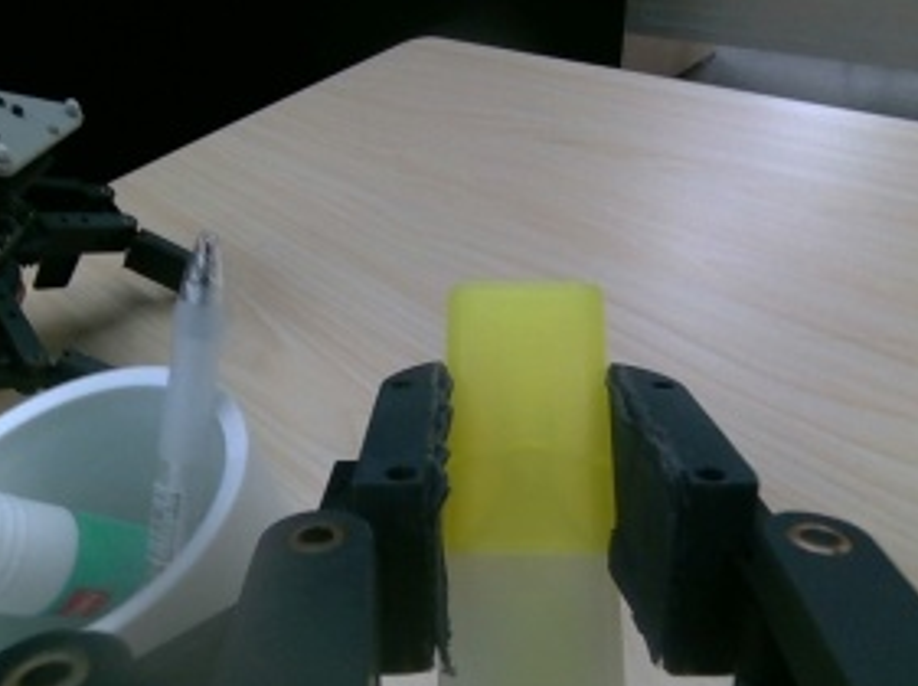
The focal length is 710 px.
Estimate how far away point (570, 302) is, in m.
0.103
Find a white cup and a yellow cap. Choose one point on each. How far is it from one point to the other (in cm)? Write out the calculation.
White cup: at (66, 452), depth ≈ 19.1 cm
Yellow cap: at (530, 504), depth ≈ 9.3 cm
Offset in the image plane ≈ 11.6 cm
Depth offset = 19.1 - 9.3 = 9.8 cm
Total distance = √(offset in the image plane² + depth offset²) = √(11.6² + 9.8²) = 15.2 cm
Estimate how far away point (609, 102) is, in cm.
49.0
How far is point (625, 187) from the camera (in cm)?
40.2
